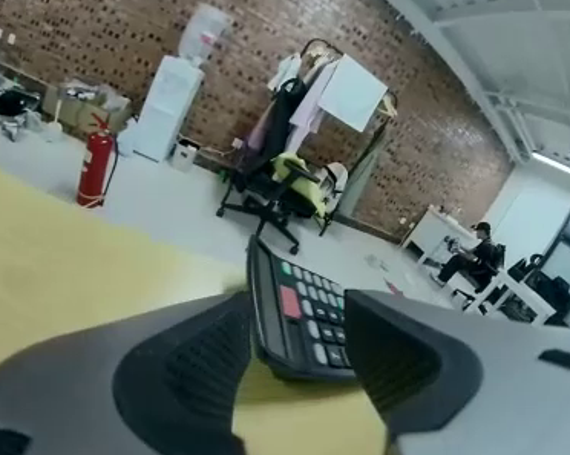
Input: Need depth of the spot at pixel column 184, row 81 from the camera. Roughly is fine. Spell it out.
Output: one hundred forty-five centimetres
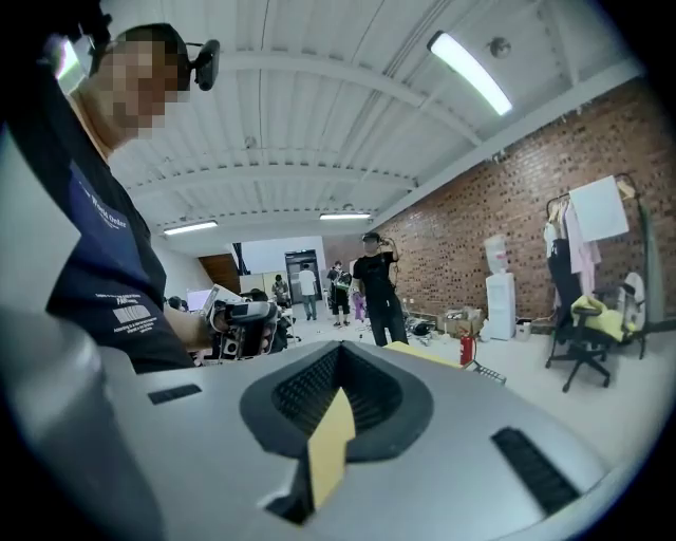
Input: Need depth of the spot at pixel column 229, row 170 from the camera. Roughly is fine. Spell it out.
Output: one hundred eighty-one centimetres
